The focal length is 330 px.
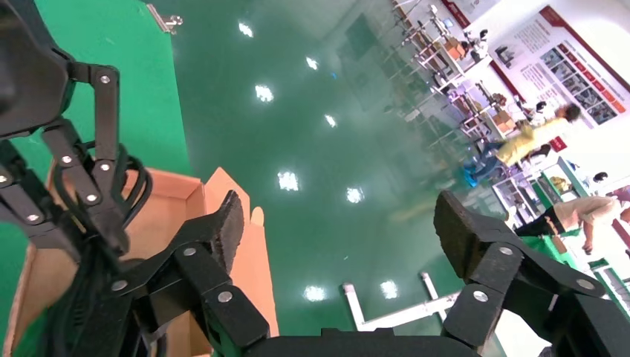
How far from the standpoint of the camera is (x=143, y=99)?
0.569m

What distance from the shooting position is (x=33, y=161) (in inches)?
15.76

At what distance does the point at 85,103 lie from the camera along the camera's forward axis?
0.485 m

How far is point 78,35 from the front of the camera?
0.538m

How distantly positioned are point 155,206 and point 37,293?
0.169 m

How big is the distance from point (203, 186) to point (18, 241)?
21.9cm

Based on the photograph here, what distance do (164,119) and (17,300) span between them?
1.147 feet

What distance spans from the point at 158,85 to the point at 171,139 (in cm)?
12.5

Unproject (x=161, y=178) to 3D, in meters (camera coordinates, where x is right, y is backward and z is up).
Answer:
(-0.223, -0.462, 0.006)

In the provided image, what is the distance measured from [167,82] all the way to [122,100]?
4.49 inches

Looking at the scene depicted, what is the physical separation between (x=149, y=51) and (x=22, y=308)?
497 millimetres

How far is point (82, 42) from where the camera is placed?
0.538 meters

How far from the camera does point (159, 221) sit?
1.542ft

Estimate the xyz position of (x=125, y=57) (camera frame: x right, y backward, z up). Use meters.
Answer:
(-0.349, -0.586, 0.227)

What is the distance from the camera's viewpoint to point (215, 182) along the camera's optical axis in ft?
1.758

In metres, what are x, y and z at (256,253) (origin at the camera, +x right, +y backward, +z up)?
(-0.115, -0.616, -0.136)

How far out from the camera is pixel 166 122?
0.578 m

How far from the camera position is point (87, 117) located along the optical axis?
477 millimetres
